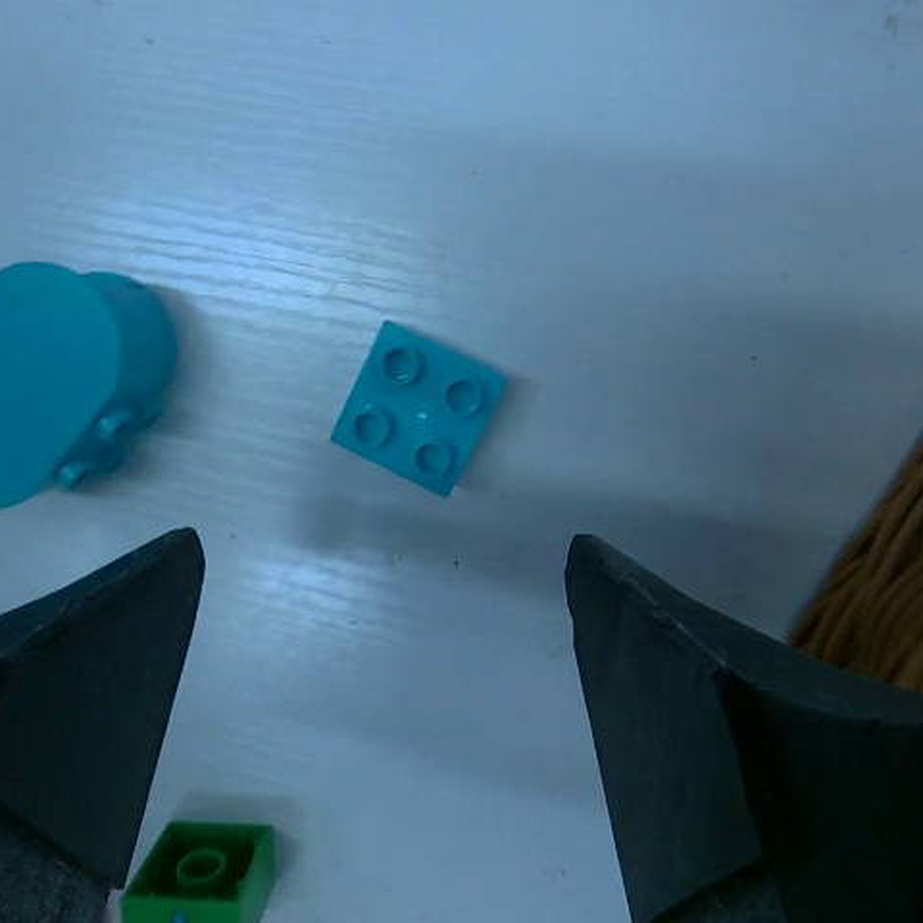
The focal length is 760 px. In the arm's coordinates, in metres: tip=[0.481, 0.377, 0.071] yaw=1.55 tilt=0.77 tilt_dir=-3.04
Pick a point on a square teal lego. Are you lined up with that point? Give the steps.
Square teal lego: pixel (420, 408)
Going straight down, the gripper lands at: (411, 508)
Gap right in the picture ≈ 0.004 m
Gap up in the picture ≈ 0.026 m
Picture right, in the arm's axes = (cos(yaw), sin(yaw)) = (cos(1.55), sin(1.55)) = (0.021, 1.000)
Picture up, in the arm's axes = (-sin(yaw), cos(yaw)) = (-1.000, 0.021)
Move = gap right · picture right + gap up · picture up = 0.004 · (0.021, 1.000) + 0.026 · (-1.000, 0.021) = (-0.026, 0.005) m
New position = tip + move = (0.481, 0.377) + (-0.026, 0.005) = (0.455, 0.382) m
Length of the move = √((-0.026)² + 0.005²) = 0.026 m
Lined up (within 0.02 m)? 0.026 ≥ 0.02, so no
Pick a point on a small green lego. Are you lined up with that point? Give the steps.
Small green lego: pixel (204, 866)
Going straight down, the gripper lands at: (411, 508)
Gap right in the picture ≈ -0.058 m
Gap up in the picture ≈ -0.102 m
Picture right, in the arm's axes = (cos(yaw), sin(yaw)) = (cos(1.55), sin(1.55)) = (0.021, 1.000)
Picture up, in the arm's axes = (-sin(yaw), cos(yaw)) = (-1.000, 0.021)
Move = gap right · picture right + gap up · picture up = -0.058 · (0.021, 1.000) + (-0.102) · (-1.000, 0.021) = (0.101, -0.060) m
New position = tip + move = (0.481, 0.377) + (0.101, -0.060) = (0.582, 0.317) m
Length of the move = √(0.101² + (-0.060)²) = 0.117 m
Lined up (within 0.02 m)? 0.117 ≥ 0.02, so no
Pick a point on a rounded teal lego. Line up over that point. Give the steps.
Rounded teal lego: pixel (37, 385)
Going straight down, the gripper lands at: (411, 508)
Gap right in the picture ≈ -0.079 m
Gap up in the picture ≈ 0.032 m
Picture right, in the arm's axes = (cos(yaw), sin(yaw)) = (cos(1.55), sin(1.55)) = (0.021, 1.000)
Picture up, in the arm's axes = (-sin(yaw), cos(yaw)) = (-1.000, 0.021)
Move = gap right · picture right + gap up · picture up = -0.079 · (0.021, 1.000) + 0.032 · (-1.000, 0.021) = (-0.034, -0.078) m
New position = tip + move = (0.481, 0.377) + (-0.034, -0.078) = (0.447, 0.299) m
Length of the move = √((-0.034)² + (-0.078)²) = 0.085 m
Lined up already (within 0.02 m)? 0.085 ≥ 0.02, so no
